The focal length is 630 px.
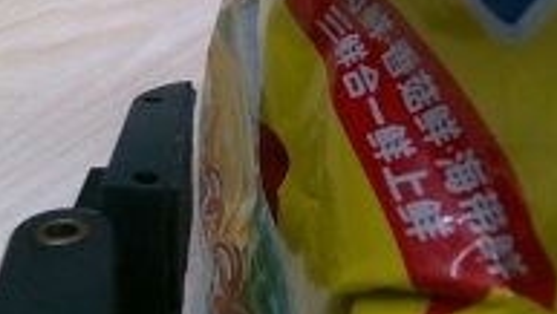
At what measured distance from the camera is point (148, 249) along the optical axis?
0.09m

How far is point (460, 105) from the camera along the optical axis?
0.167 ft

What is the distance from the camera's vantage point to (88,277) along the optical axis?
0.233 feet

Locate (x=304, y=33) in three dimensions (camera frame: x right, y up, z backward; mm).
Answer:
(3, 13, -67)

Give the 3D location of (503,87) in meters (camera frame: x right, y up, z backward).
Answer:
(0.016, 0.005, -0.047)

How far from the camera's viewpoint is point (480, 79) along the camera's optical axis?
4.9cm

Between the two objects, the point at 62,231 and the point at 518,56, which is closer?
the point at 518,56

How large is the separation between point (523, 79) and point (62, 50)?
0.637ft

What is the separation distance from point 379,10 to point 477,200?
19mm

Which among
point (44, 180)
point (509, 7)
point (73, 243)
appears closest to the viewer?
point (509, 7)

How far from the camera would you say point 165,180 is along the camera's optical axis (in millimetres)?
90

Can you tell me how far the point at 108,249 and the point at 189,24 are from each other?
0.17 m

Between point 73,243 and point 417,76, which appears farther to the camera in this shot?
point 73,243

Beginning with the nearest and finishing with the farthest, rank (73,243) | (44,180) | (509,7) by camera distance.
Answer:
(509,7) → (73,243) → (44,180)

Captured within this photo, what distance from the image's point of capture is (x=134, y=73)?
21.3 centimetres

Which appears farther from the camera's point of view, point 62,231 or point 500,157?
point 62,231

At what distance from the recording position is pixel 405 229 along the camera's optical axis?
0.05m

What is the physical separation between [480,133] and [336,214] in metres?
0.02

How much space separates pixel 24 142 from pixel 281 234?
13.6cm

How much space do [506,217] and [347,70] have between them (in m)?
0.02

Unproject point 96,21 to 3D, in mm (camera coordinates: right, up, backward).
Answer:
(-67, 50, -225)

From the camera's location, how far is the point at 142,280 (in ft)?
0.29

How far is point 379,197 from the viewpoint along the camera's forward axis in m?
0.06
